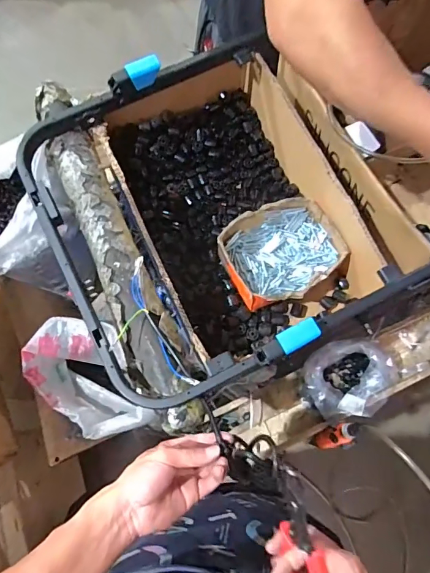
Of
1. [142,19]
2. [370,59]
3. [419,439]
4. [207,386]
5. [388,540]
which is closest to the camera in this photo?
[370,59]

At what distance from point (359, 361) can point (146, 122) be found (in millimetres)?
650

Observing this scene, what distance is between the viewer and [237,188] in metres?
0.843

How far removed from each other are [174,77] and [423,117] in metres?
0.432

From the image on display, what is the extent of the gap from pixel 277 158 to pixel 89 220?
405mm

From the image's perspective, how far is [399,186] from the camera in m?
0.854

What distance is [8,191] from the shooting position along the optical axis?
78.9cm

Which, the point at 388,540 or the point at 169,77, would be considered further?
the point at 388,540

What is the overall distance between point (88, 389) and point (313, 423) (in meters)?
0.458

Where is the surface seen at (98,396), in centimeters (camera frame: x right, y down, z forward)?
(-21.7, 20.6, 78.5)

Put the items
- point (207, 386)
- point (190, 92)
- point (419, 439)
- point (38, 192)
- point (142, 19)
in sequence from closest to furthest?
point (207, 386) < point (38, 192) < point (190, 92) < point (419, 439) < point (142, 19)

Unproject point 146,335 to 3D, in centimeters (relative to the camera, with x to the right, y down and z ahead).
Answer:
(-9.7, 6.8, 59.1)

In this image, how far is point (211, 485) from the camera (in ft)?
1.568

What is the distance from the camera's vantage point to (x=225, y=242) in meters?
0.756

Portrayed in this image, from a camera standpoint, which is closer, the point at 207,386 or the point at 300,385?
the point at 207,386

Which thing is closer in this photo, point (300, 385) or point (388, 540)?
point (300, 385)

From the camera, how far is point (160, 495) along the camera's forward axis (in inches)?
18.15

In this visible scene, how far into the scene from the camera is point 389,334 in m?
0.928

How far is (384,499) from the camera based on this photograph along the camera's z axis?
1299 mm

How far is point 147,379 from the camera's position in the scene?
1.913ft

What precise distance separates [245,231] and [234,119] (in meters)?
0.243

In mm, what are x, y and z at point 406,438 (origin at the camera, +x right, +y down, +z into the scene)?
(662, 524, 1457)

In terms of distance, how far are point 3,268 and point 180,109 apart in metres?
0.450
